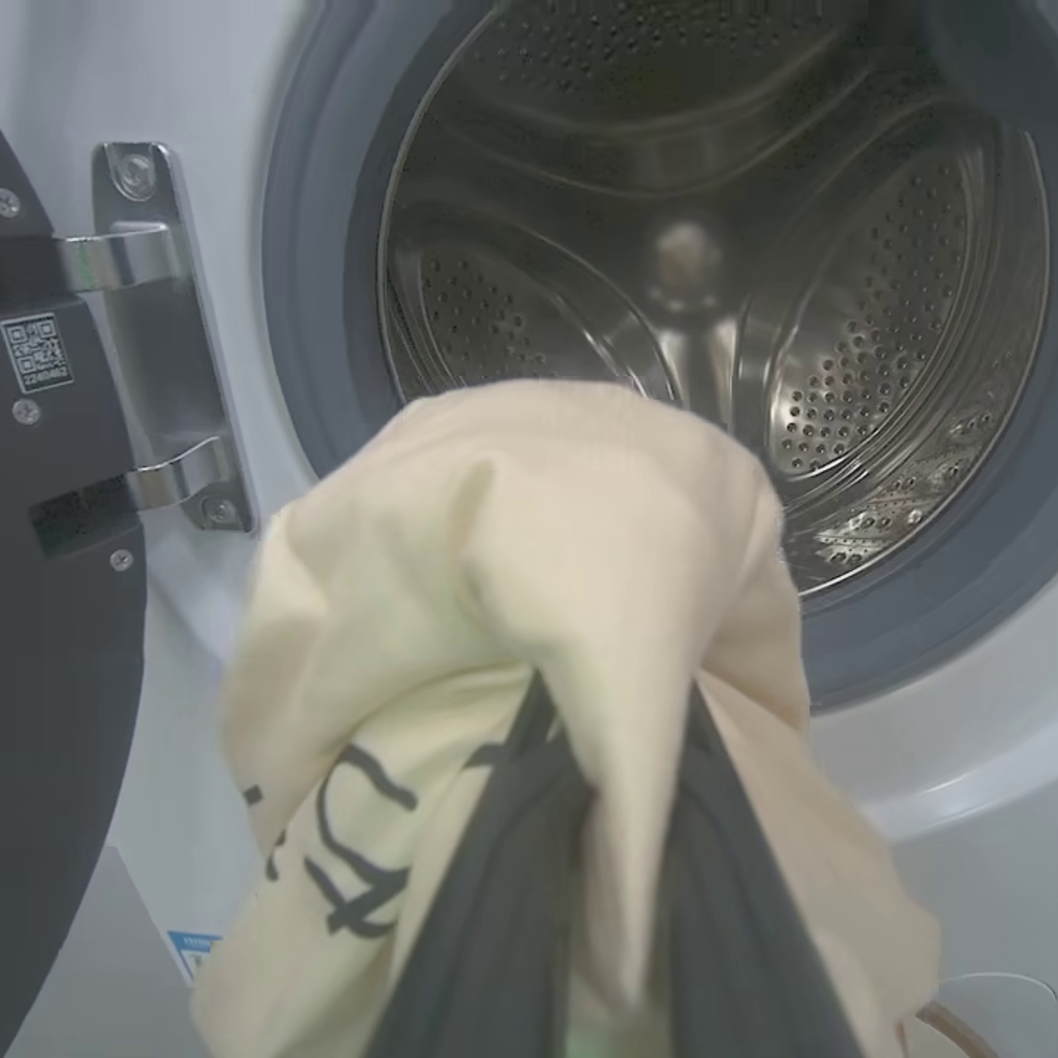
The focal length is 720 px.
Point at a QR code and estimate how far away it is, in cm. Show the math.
Position in the image: (28, 332)
Endpoints: (26, 318), (48, 388)
Span in pixels = sqrt((48 - 26)**2 + (388 - 318)**2) = 73 px
Actual span ~ 2.0 cm
Depth = focal length * actual span / span in pixels = 720 * 2.0 / 73 = 19.7 cm
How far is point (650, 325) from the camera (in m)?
0.60
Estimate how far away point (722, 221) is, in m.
0.57
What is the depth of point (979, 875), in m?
0.37
